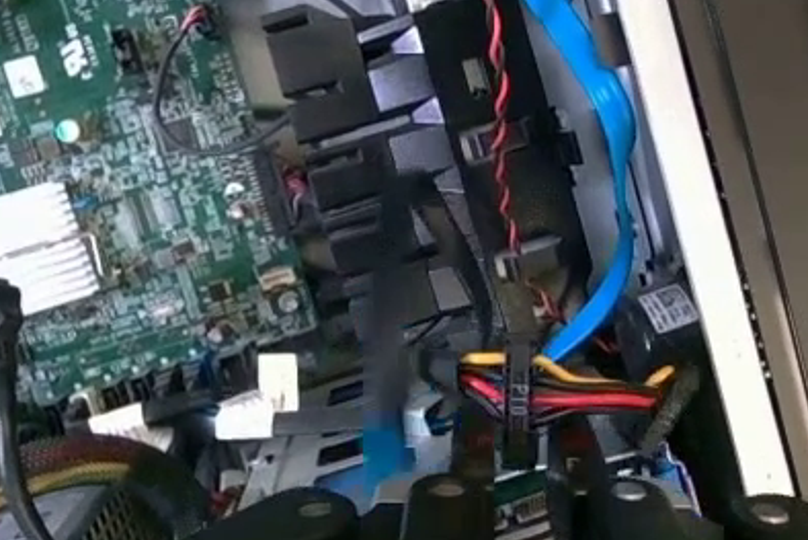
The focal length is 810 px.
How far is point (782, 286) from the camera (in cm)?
17.3
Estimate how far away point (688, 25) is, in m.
0.167
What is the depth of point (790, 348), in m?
0.175
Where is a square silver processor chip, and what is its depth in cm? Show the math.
Position in the image: (21, 237)
Opposite edges: (4, 195), (38, 314)
Size in the image = sqrt((38 - 4)^2 + (314 - 195)^2) = 124 px
True size: about 4.5 cm
Distance = focal length * true size / size in the image = 810 * 4.5 / 124 = 29.4 cm
